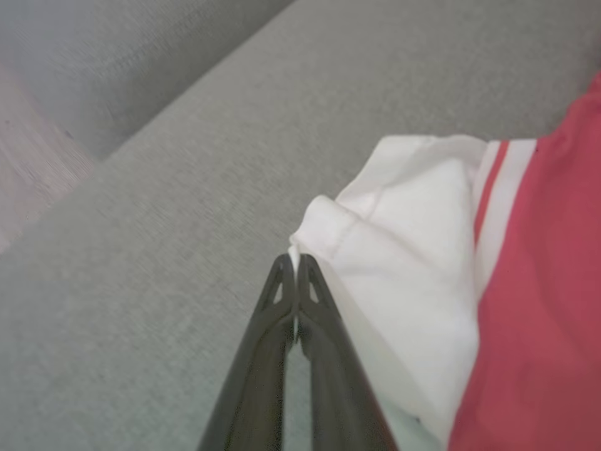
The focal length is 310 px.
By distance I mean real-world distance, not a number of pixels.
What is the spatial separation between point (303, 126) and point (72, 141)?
0.754m

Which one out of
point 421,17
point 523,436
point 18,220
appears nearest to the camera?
point 523,436

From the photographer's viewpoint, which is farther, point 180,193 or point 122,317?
point 180,193

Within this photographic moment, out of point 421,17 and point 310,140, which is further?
point 421,17

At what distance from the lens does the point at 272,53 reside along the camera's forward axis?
217 mm

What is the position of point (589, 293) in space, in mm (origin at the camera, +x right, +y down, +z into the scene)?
(116, 27, 120)

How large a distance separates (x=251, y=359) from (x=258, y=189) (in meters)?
0.112

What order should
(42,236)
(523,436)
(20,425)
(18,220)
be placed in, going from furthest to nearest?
(18,220) > (42,236) > (20,425) > (523,436)

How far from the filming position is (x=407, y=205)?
12.9 cm

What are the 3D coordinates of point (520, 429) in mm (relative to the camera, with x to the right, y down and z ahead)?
(74, 68, 97)

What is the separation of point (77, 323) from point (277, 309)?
0.422ft

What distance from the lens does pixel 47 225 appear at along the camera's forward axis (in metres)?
0.184

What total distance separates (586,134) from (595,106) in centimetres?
1.8

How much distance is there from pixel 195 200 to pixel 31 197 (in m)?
0.717

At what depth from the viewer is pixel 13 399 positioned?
0.441ft

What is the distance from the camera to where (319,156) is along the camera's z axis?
0.168 meters

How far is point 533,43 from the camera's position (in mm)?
185

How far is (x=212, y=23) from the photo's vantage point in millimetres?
321

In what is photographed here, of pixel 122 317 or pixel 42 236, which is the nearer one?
pixel 122 317

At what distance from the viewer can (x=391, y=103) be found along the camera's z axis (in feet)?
0.579

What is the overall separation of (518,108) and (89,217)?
251 mm

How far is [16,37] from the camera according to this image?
323 millimetres

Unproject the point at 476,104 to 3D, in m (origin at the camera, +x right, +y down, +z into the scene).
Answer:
(0.096, -0.066, 0.169)
